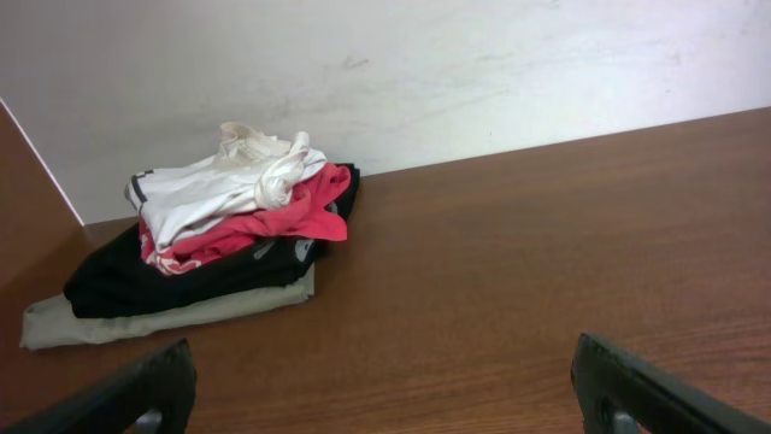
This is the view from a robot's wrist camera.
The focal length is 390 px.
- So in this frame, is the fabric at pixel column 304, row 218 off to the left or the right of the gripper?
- left
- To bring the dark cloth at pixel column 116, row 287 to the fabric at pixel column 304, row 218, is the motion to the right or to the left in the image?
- right
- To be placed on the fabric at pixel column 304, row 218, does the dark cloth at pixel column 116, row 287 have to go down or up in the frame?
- up
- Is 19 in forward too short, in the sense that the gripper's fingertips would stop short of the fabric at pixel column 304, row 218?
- no
